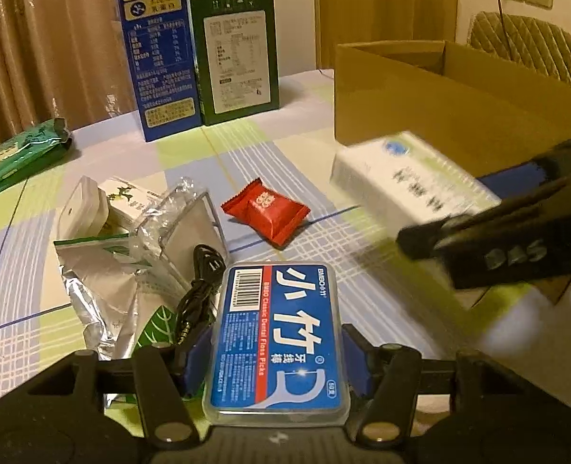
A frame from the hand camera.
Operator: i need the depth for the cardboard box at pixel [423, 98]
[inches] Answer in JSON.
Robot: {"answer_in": 11}
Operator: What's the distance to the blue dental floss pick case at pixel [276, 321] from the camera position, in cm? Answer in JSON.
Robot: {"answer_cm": 14}
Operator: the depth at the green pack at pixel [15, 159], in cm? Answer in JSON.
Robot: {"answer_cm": 40}
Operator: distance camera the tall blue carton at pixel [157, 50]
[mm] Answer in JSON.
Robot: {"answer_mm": 403}
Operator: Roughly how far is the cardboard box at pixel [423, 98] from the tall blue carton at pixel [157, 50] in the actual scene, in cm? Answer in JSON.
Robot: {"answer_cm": 34}
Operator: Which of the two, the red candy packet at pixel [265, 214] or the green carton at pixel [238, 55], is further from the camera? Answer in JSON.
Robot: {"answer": "green carton"}
